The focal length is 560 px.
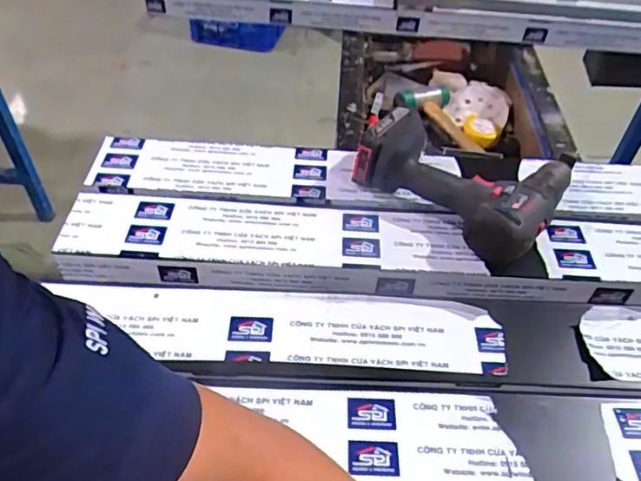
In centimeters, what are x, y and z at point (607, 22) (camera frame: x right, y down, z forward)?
(55.5, -42.2, 107.8)

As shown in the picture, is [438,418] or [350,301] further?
[350,301]

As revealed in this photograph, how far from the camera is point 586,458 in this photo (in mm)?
487

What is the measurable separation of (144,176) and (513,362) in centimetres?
50.2

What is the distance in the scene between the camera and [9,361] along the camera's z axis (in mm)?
222

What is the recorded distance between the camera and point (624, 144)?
1557 millimetres

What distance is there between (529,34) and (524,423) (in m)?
0.869

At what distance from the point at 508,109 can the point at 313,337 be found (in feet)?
2.469

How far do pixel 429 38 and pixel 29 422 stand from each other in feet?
3.808

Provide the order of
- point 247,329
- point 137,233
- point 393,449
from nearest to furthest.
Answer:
point 393,449 → point 247,329 → point 137,233

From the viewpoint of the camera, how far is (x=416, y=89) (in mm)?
1172

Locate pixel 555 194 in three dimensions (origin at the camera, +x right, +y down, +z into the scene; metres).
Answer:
(0.289, -0.056, 0.687)

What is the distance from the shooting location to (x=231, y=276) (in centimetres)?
64.2

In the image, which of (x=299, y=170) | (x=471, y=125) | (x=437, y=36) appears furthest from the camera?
(x=437, y=36)

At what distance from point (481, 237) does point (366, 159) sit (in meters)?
0.167

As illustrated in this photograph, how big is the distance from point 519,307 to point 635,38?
778 millimetres

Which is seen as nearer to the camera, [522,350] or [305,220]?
[522,350]

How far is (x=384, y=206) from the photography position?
2.315 feet

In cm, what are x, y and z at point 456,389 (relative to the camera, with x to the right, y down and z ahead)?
(13.0, 14.2, 53.2)

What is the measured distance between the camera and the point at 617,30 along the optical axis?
107.6 cm

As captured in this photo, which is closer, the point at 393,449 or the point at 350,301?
the point at 393,449

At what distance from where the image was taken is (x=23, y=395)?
0.735 feet

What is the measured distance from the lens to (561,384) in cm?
53.7
